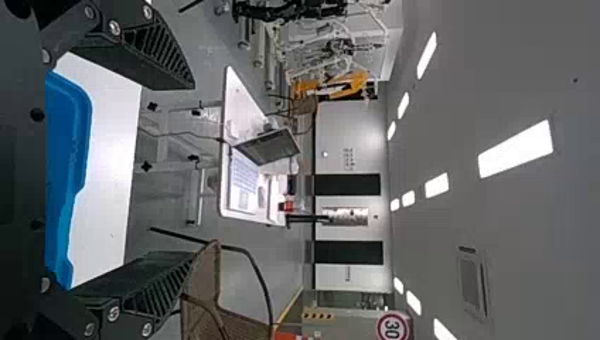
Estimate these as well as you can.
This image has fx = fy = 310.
Guess how far the spot at x=452, y=57 is from the lens.
That's 4.40m.
what is distance of the spot at x=242, y=165 to the camera
Somewhere near 1.31m.
Find out if the spot at x=544, y=240 is farther than 6m from the camera
no
Is it the spot at x=324, y=155 or the spot at x=500, y=156 that's closer to the camera?
the spot at x=500, y=156
camera to the spot at x=429, y=240 distance pls
It's about 5.61m away.
what depth is the spot at x=188, y=36 at
About 2.36m from the camera.
